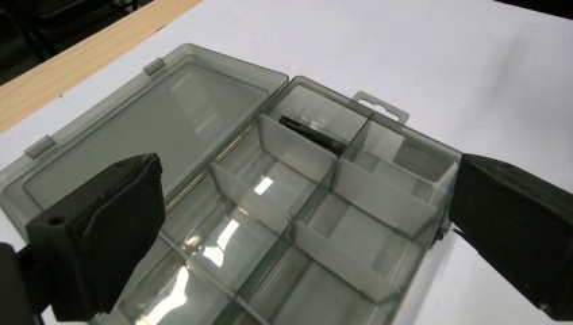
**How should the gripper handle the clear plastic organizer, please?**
Grip it gently by a sturdy outer edge and keep it level so that nothing inside spills out.

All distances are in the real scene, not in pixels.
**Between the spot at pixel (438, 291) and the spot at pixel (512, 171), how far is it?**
about 130 mm

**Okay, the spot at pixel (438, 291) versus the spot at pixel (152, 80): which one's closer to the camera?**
the spot at pixel (438, 291)

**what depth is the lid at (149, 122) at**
about 248 mm

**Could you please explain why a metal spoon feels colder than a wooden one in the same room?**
Metal conducts heat away from your hand faster than wood does.

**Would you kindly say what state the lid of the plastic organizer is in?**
Wide open

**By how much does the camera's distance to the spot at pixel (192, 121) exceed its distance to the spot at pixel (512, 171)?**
about 171 mm

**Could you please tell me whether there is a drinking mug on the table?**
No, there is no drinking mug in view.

